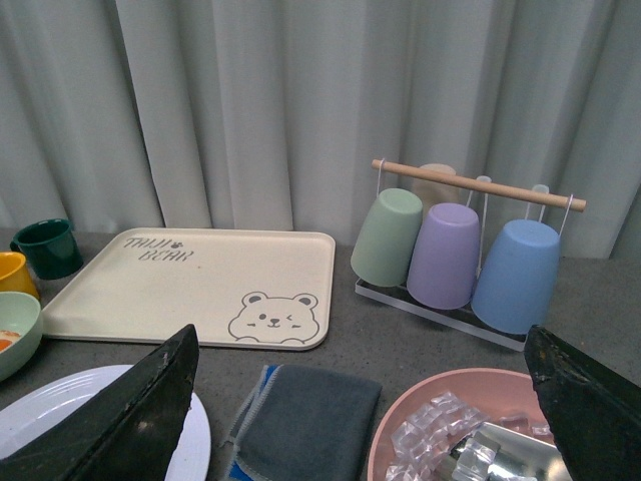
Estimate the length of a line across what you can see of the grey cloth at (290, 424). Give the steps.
Actual size ≈ 12.9 cm
Endpoints: (237, 419), (369, 432)
Size in pixels = √((369 - 237)² + (432 - 419)²) = 133 px
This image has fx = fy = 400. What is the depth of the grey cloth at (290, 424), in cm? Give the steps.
Depth = focal length · actual size / size in pixels = 400 · 12.9 / 133 = 38.8 cm
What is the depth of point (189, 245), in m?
0.685
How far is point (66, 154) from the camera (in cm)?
67.6
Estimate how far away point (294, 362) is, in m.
0.460
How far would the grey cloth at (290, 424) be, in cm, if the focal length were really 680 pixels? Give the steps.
Depth = focal length · actual size / size in pixels = 680 · 12.9 / 133 = 66.0 cm
